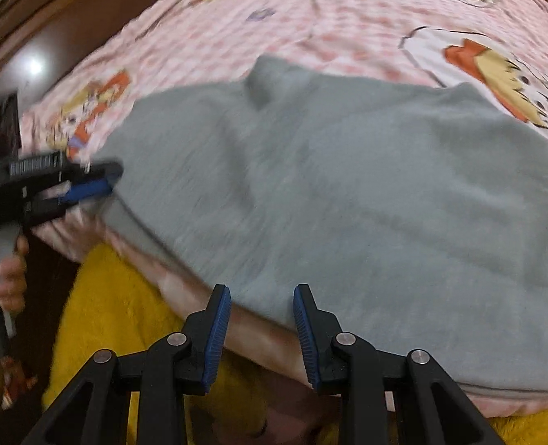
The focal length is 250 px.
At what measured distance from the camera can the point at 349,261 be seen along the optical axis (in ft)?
0.43

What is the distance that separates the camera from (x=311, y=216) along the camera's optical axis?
146 millimetres

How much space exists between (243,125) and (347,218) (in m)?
0.11

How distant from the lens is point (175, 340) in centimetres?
7.2

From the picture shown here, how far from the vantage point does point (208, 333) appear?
8.0cm

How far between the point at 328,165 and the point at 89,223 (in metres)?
0.28

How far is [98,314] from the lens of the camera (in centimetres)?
18.9

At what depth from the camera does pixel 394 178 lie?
0.465 ft

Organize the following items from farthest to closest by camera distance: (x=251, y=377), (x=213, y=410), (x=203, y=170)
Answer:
(x=251, y=377), (x=213, y=410), (x=203, y=170)

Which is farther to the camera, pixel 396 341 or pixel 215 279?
pixel 215 279

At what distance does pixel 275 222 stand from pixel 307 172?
39 millimetres

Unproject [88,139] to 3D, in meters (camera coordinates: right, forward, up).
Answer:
(-0.280, 0.290, 0.128)

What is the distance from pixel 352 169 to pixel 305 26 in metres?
0.30

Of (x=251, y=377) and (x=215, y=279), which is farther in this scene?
(x=251, y=377)

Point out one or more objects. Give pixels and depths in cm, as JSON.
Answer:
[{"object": "pants", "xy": [345, 198], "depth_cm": 14.4}]

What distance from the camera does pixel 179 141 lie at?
205 mm

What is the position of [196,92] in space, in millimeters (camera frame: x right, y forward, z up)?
(-81, 232, 138)

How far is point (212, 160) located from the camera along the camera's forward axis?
182 mm
